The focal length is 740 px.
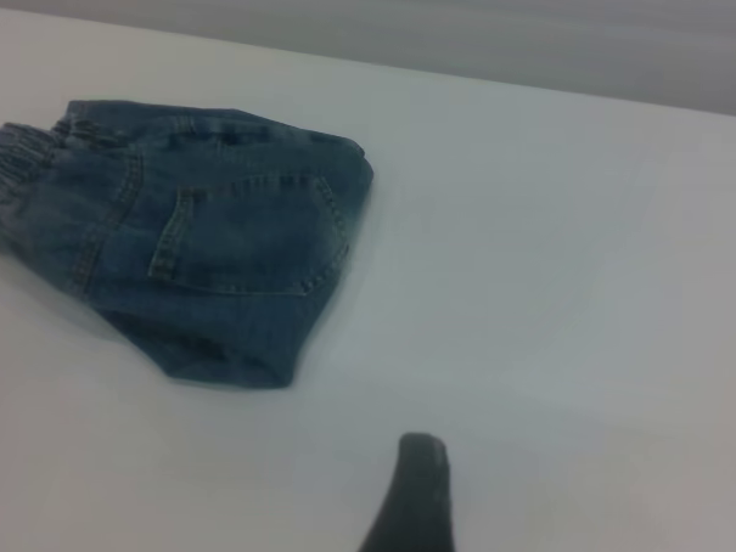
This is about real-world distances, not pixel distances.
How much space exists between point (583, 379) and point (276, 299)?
224mm

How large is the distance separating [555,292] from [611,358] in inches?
2.68

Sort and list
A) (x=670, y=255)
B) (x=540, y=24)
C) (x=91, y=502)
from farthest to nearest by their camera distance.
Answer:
1. (x=540, y=24)
2. (x=670, y=255)
3. (x=91, y=502)

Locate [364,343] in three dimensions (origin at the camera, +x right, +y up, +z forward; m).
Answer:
(-0.003, -0.050, 0.541)

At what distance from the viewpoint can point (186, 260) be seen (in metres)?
0.519

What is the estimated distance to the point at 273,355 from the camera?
502 mm

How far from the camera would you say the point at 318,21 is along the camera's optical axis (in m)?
0.835

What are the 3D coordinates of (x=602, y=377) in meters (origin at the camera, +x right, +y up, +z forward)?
(0.166, -0.072, 0.526)

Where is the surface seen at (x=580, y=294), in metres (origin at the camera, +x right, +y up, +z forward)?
(0.165, -0.015, 0.576)

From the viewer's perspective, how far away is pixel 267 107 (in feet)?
2.368

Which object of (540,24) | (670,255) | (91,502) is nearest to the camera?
(91,502)

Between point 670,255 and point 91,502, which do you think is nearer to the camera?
point 91,502

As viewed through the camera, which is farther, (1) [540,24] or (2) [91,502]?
(1) [540,24]

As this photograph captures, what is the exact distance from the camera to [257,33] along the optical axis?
2.807ft

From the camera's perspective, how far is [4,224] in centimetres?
52.6

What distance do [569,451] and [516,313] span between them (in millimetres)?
116

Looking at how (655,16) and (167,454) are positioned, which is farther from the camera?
(655,16)

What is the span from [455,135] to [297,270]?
9.79 inches

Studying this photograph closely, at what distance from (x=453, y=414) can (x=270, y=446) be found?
0.125 m

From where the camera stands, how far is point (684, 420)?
506mm

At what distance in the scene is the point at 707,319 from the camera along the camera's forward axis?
564 mm

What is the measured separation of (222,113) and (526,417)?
0.358 meters

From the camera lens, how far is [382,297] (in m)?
0.570
